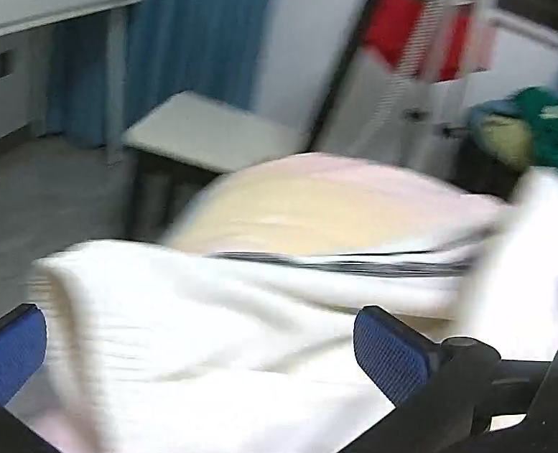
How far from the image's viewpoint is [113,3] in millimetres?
1556

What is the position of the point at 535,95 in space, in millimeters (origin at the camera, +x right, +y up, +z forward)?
(867, 414, 1616)

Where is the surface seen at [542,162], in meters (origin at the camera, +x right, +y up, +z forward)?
(0.802, 0.176, 1.484)

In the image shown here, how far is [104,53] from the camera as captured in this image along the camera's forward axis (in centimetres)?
194.0

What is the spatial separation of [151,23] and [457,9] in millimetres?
1131

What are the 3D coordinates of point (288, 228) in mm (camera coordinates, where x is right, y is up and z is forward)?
(11, -3, 628)

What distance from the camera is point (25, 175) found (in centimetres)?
182.1

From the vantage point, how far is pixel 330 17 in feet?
6.146

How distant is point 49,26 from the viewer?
1.872 metres

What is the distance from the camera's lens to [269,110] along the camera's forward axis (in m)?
2.074

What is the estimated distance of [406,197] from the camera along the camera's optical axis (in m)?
0.729

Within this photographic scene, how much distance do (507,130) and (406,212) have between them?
1.131 meters

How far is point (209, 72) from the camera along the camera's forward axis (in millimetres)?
1949

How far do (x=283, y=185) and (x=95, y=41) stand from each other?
1.569 metres

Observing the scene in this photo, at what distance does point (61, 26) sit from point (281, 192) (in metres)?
1.654

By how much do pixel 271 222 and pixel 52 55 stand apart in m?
1.730

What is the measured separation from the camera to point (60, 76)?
2013 millimetres
